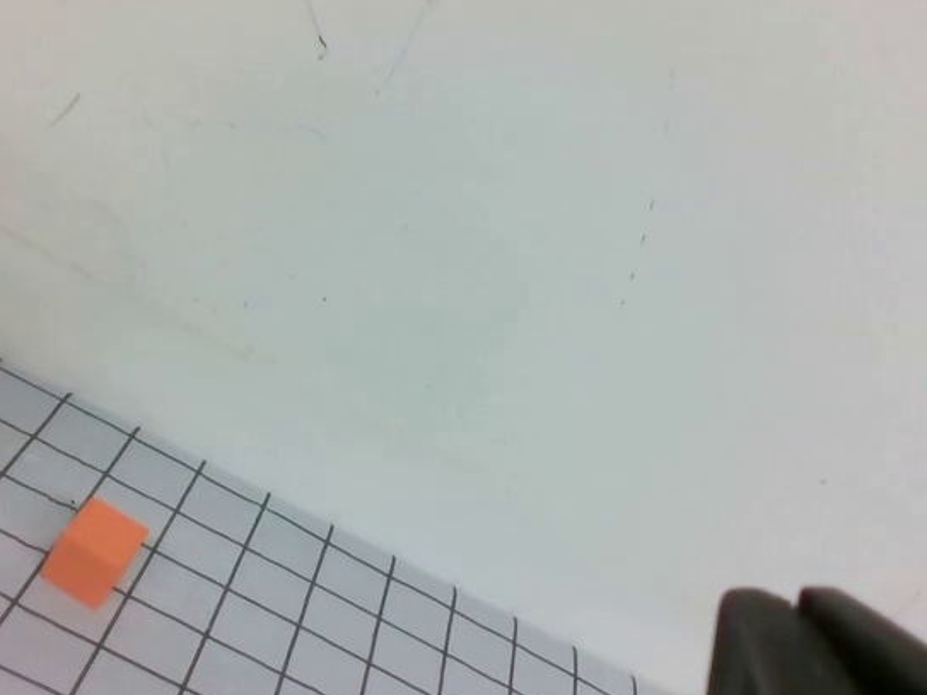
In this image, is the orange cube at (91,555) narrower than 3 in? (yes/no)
Yes
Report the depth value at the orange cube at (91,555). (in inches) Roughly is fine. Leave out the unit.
18
